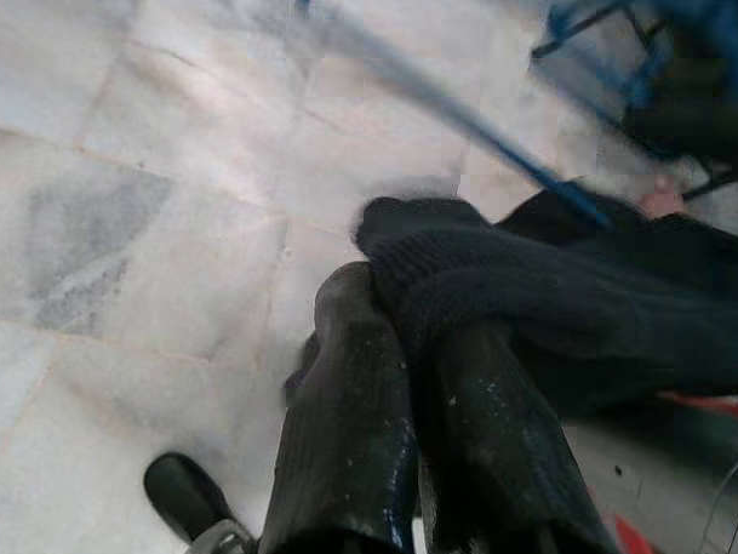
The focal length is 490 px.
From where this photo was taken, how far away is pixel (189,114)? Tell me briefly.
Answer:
Measured from the camera, pixel (189,114) is 693mm away.
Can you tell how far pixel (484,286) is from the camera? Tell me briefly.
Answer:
The camera sees pixel (484,286) at a depth of 74mm.
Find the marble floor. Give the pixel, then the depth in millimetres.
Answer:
(135,163), 655mm
